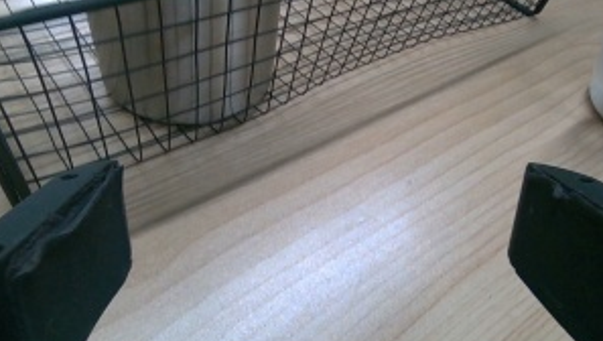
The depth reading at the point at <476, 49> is 30.1 cm.
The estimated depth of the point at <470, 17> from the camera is 32.8 cm.
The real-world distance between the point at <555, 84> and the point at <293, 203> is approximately 20.6 cm.
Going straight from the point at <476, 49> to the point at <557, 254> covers 24.7 cm.
